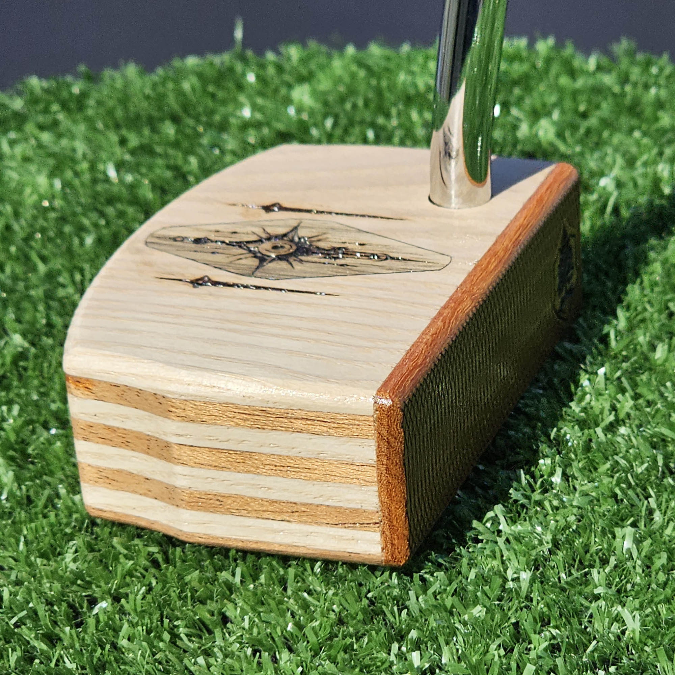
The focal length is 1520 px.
Can I get the width of the laminated wood block? Answer in millimetres. Just the number.
=> 81
